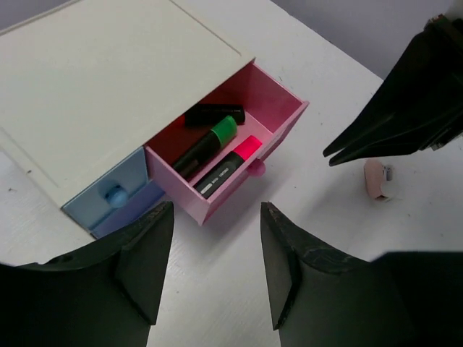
> Before I go further, how long is the light blue drawer at (111, 191)?
That's around 7.3 centimeters.
> Tell me the distance from the viewpoint to the pink drawer at (273, 108).
Maybe 32.0 centimeters.
> Given the green cap at (226, 130) and the light blue drawer at (111, 191), return the one closer to the camera.
Closer: the light blue drawer
